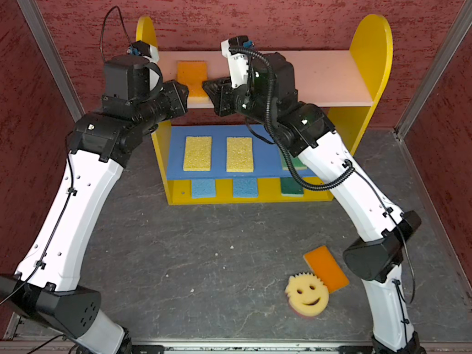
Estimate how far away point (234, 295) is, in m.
0.853
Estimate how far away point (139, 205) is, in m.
1.019
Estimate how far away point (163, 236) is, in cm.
96.4
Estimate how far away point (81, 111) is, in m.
1.198
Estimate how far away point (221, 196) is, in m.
1.029
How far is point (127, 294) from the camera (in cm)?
85.2
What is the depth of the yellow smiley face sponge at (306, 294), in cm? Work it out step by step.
Real size ≈ 9.7 cm
Opposite edges: (293, 308), (320, 281)
Size in pixels = √((320 - 293)² + (308 - 281)²) = 38 px
Focal length ≈ 330 px
Distance = focal length × real size / size in pixels = 330 × 9.7 / 38 = 84.2 cm
